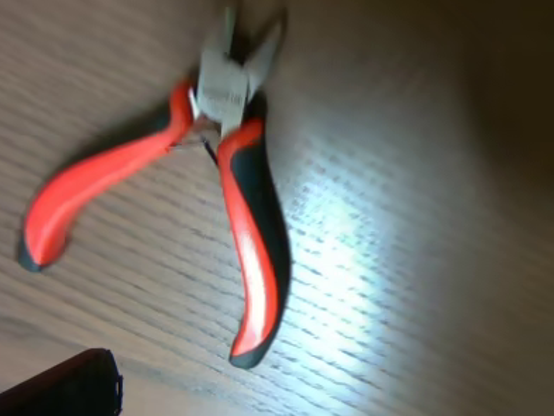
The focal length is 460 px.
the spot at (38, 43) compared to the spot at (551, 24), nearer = The spot at (551, 24).
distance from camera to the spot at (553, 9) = 102 mm.
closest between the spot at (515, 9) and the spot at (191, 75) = The spot at (515, 9).
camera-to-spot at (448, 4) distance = 108 mm.
